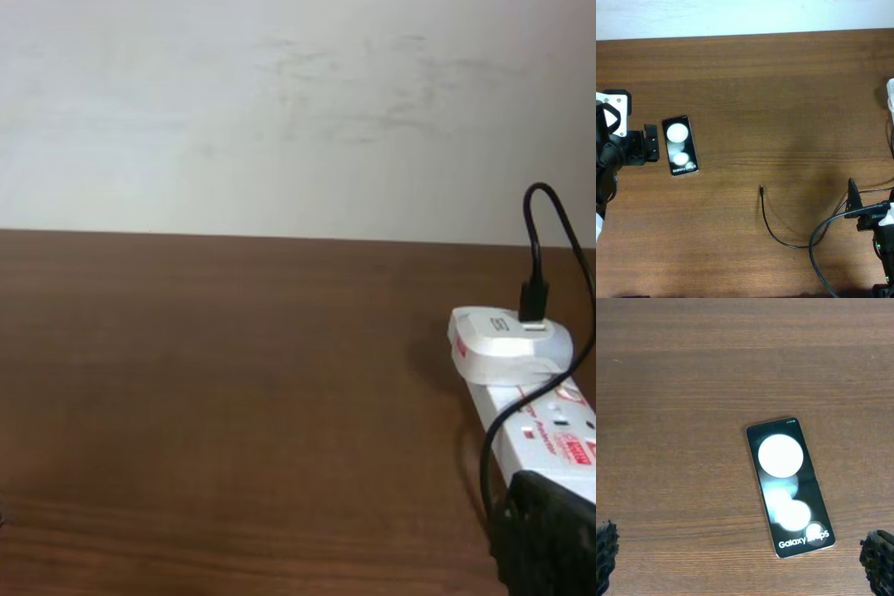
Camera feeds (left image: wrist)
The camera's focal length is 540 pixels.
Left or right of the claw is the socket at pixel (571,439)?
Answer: right
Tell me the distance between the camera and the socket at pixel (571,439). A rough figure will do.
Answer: I'd say 31 cm.
